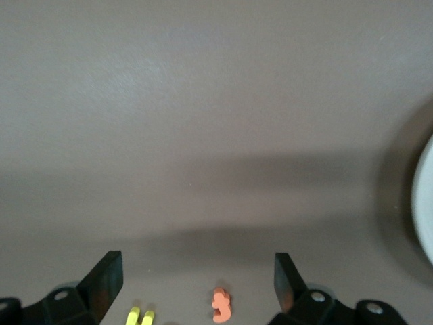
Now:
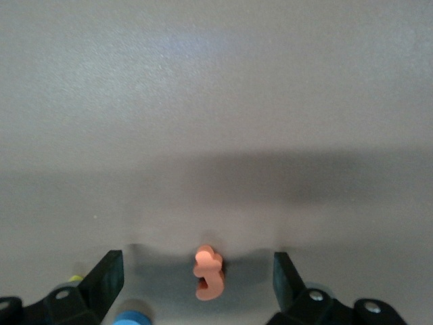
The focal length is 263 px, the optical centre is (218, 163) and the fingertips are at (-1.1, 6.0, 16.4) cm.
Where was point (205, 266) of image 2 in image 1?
[219, 301]
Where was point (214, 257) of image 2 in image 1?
[224, 296]
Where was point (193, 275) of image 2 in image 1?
[210, 306]
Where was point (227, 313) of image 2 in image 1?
out of view
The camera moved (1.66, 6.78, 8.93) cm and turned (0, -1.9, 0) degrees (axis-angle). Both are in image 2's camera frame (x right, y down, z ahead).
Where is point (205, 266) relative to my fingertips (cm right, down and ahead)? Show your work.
Match in image 1: (219, 301)
Lens distortion: small
With the camera's turn undone = (219, 301) rotated by (0, 1.9, 0) degrees = (228, 301)
Shift in y = 301 − 266 = 35 px
Pixels from centre = 301 − 163 = 138 px
Depth = (focal length × move down − pixels from centre × move ahead) ÷ shift = (263 × 6.78 − 138 × 8.93) ÷ 35 = (1783.14 − 1232.34) ÷ 35 = 550.8 ÷ 35 = 15.7 cm
Right of the camera = (x − centre x) × depth ÷ focal length = (205 − 218) × 15.7 ÷ 263 = -0.8 cm
Down from the camera = (y − centre y) × depth ÷ focal length = (266 − 163) × 15.7 ÷ 263 = 6.1 cm
From the fingertips = (right, down, depth) − fingertips = (-0.8, 6.1, 15.7) − (-1.1, 6.0, 16.4) = (0.3, 0.1, -0.7) cm
If I closed now, would that point be between the fingertips? yes
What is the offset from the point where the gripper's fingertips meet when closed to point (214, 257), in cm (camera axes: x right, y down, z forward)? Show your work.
Match in image 1: (224, 296)
Lens distortion: small
With the camera's turn undone = (224, 296) rotated by (0, 1.9, 0) degrees = (233, 296)
Shift in y = 296 − 257 = 39 px
Pixels from centre = 296 − 163 = 133 px
Depth = (focal length × move down − pixels from centre × move ahead) ÷ shift = (263 × 6.78 − 133 × 8.93) ÷ 39 = (1783.14 − 1187.69) ÷ 39 = 595.45 ÷ 39 = 15.3 cm
Right of the camera = (x − centre x) × depth ÷ focal length = (214 − 218) × 15.3 ÷ 263 = -0.2 cm
Down from the camera = (y − centre y) × depth ÷ focal length = (257 − 163) × 15.3 ÷ 263 = 5.5 cm
From the fingertips = (right, down, depth) − fingertips = (-0.2, 5.5, 15.3) − (-1.1, 6.0, 16.4) = (0.9, -0.5, -1.1) cm
If I closed now, would that point be between the fingertips? yes
